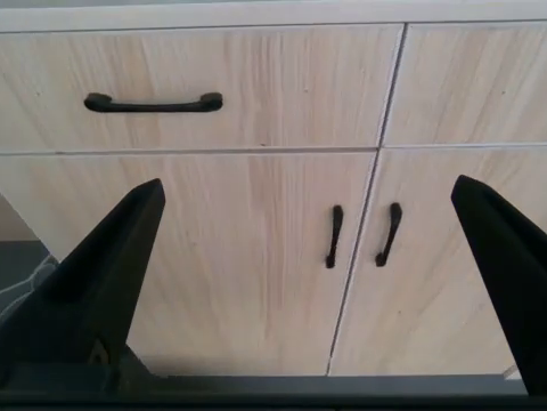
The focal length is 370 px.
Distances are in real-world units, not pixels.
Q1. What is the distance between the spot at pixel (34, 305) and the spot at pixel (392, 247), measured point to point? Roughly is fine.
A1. 556 mm

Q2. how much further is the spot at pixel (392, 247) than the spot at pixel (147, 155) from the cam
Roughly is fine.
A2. 154 mm

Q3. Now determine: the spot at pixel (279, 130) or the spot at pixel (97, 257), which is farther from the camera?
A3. The spot at pixel (279, 130)

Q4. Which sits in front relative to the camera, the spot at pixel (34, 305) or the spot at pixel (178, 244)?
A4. The spot at pixel (34, 305)

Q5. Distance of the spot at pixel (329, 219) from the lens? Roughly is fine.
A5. 520 mm

